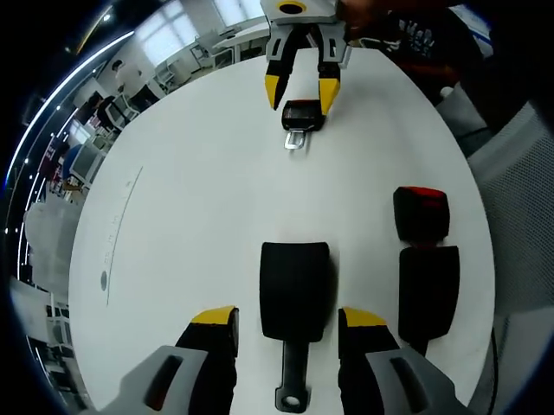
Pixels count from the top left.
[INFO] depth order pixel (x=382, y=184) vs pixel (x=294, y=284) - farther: Pixel (x=382, y=184).
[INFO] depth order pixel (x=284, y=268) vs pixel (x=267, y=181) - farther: Pixel (x=267, y=181).
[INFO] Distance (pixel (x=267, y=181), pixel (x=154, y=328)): 22.3 centimetres.
